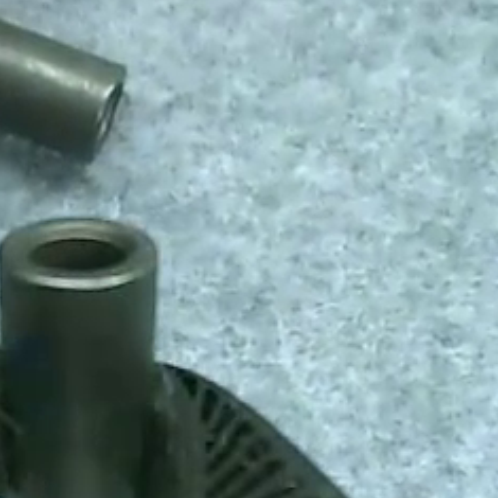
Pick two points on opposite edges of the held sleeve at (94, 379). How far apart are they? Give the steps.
Physical size ≈ 1.8 cm
Edge pixels: (1, 379), (155, 379)
Size in the image = 155 - 1 = 154 px
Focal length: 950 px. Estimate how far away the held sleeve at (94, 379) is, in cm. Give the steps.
Distance = focal length * physical size / size in the image = 950 * 1.8 / 154 = 11.1 cm
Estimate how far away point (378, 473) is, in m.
0.17
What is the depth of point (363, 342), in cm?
17.1
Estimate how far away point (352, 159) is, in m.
0.17
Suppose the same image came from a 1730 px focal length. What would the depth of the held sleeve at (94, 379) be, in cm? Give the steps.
Distance = focal length * physical size / size in the image = 1730 * 1.8 / 154 = 20.2 cm
